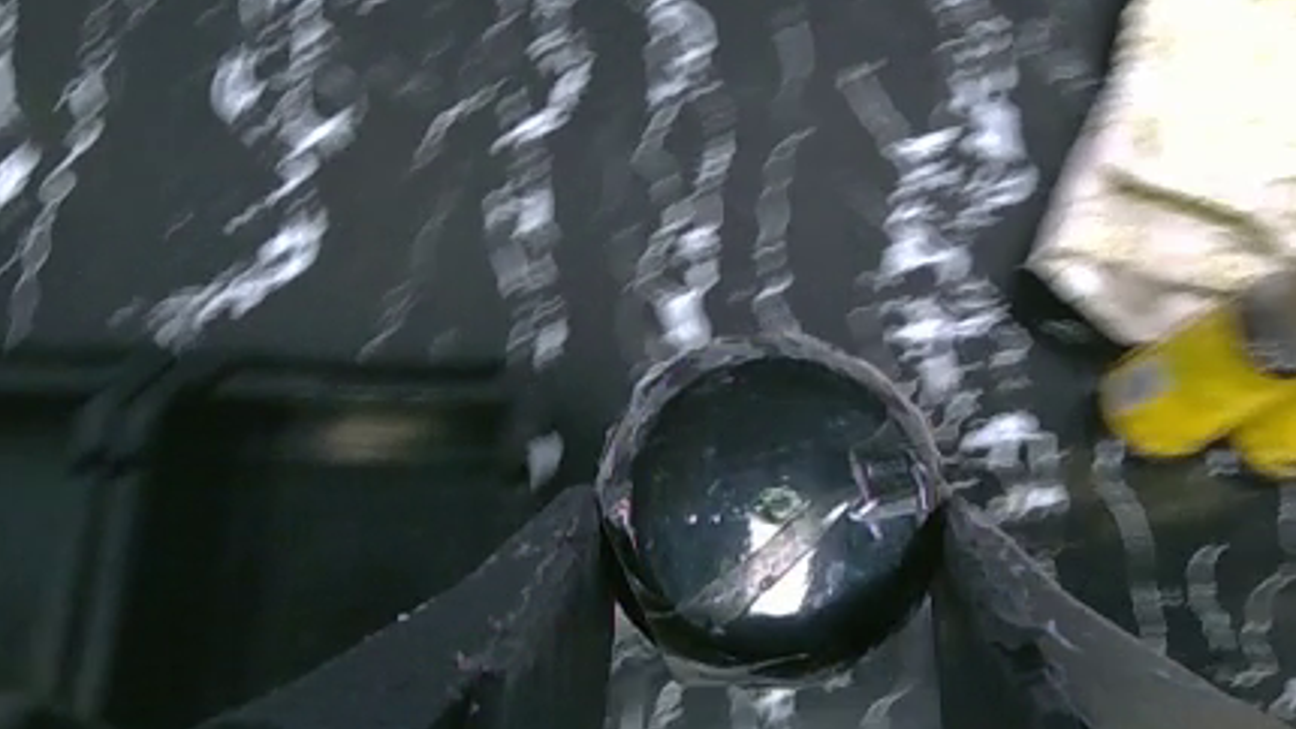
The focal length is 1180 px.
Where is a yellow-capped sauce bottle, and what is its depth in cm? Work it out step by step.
Pixel: (1173, 396)
Opposite edges: (1233, 300), (1286, 392)
Size in the image = sqrt((1286 - 1233)^2 + (392 - 300)^2) = 106 px
Real size ≈ 3.5 cm
Distance = focal length * real size / size in the image = 1180 * 3.5 / 106 = 39.0 cm
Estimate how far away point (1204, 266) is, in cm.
46.2
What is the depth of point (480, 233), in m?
0.456
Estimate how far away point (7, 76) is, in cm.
44.5
